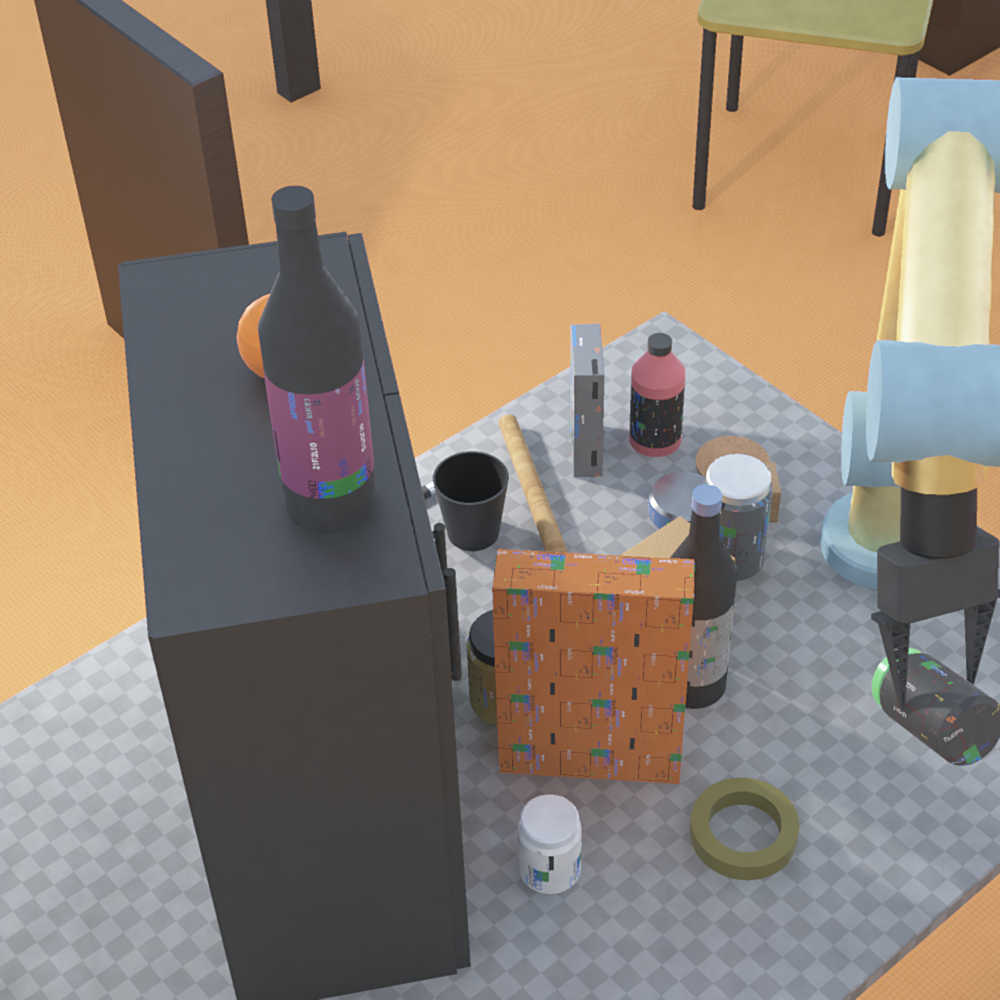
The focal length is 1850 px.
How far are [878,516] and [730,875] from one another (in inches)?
18.78

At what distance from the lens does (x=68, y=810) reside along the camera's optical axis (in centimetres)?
198.7

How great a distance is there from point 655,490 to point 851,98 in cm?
223.5

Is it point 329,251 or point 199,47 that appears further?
point 199,47

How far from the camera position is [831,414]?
3.47 meters

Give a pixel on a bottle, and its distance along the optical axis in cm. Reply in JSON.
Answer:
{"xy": [315, 380], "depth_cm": 136.8}

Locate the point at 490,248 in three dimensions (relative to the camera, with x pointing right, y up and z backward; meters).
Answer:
(-0.020, 0.523, -3.851)

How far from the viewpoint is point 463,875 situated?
5.654ft

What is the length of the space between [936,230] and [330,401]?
2.083 feet

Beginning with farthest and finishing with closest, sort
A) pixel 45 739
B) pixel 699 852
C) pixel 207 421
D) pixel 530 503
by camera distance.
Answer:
pixel 530 503 → pixel 45 739 → pixel 699 852 → pixel 207 421

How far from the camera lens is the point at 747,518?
83.21 inches

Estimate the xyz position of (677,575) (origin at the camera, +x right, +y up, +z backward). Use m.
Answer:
(0.172, -0.073, -1.799)

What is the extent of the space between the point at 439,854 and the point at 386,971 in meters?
0.19

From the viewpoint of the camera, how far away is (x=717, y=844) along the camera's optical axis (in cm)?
190.8

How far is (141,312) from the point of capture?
1.69 m

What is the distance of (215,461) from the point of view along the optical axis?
154.6 centimetres

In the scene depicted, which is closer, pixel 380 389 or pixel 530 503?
pixel 380 389

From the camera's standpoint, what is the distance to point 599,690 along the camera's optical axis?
189.0 cm
